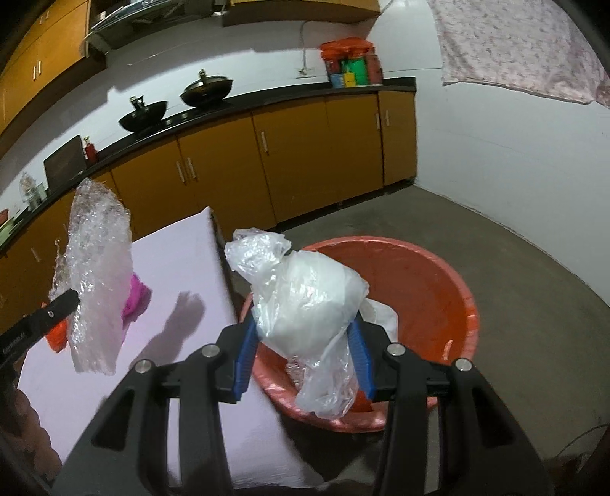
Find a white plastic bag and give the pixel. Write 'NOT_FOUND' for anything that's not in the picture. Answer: (305, 298)
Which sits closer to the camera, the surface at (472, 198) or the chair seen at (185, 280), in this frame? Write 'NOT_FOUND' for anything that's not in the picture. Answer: NOT_FOUND
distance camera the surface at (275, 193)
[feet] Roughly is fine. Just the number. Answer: 4
